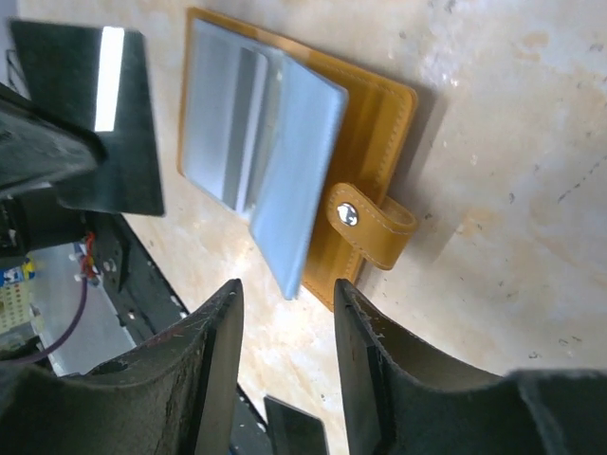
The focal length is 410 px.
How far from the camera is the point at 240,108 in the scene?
0.685ft

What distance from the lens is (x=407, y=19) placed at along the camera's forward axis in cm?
14.8

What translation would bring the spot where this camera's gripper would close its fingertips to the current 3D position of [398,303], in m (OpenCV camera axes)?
(0.046, 0.012, 0.029)

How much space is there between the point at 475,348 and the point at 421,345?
82 mm

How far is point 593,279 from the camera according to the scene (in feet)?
0.405

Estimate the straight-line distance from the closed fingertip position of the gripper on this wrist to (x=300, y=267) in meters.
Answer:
0.026

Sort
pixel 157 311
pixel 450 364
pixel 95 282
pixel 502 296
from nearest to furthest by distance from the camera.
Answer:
pixel 450 364
pixel 502 296
pixel 157 311
pixel 95 282

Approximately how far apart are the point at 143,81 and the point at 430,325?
154 mm

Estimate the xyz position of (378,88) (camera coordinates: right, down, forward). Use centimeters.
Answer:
(2.8, -5.1, 15.0)

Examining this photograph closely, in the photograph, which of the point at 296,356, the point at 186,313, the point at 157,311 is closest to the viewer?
the point at 296,356

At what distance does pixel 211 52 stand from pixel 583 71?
16.9 cm

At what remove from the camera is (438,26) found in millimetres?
140

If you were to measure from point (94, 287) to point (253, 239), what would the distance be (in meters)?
0.353

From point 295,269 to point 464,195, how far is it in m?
0.074

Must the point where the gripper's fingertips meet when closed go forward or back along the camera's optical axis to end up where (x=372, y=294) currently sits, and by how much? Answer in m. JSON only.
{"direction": "forward", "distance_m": 0.039}

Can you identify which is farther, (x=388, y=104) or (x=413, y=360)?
(x=388, y=104)

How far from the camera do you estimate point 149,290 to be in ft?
1.229

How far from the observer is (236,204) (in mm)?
230

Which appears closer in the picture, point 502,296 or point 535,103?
point 535,103

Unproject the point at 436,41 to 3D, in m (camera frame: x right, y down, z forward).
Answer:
(0.046, -0.065, 0.142)

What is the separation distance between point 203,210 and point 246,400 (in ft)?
0.459

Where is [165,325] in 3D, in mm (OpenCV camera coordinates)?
(-123, 87, 361)

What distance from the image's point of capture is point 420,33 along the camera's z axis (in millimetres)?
146

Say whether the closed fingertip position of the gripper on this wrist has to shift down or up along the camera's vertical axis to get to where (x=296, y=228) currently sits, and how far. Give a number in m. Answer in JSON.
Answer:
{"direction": "up", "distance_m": 0.021}

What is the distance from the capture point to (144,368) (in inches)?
2.79

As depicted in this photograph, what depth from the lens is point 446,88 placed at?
143 mm

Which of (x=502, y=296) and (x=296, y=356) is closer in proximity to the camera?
(x=502, y=296)
